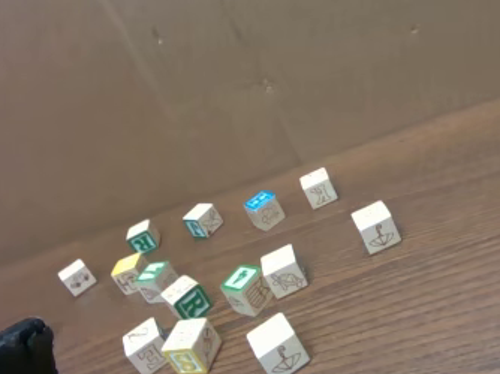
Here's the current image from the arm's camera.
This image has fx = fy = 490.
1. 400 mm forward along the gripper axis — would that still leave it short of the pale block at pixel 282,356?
No
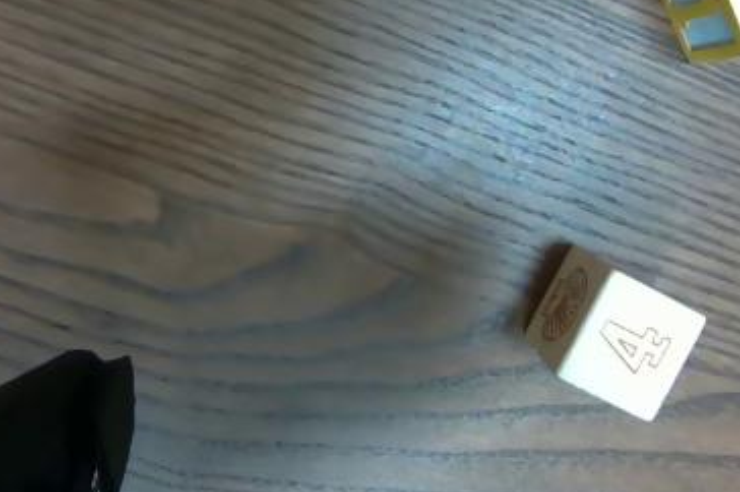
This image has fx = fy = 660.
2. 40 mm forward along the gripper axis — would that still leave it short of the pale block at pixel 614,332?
Yes
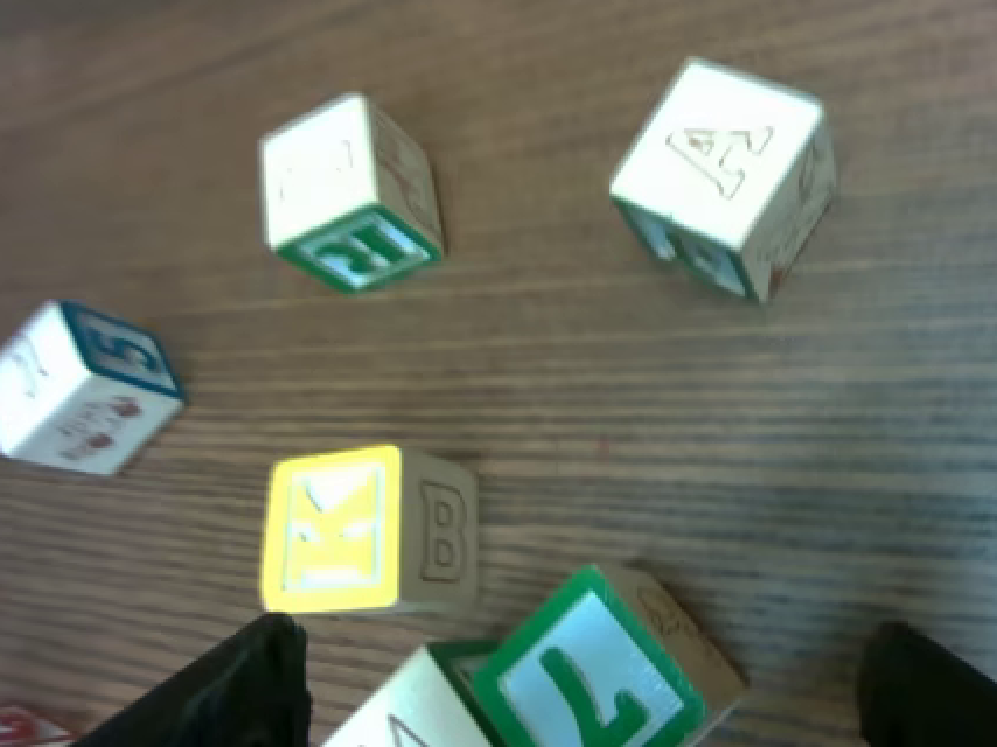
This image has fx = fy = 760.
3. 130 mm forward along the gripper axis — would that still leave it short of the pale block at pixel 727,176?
No
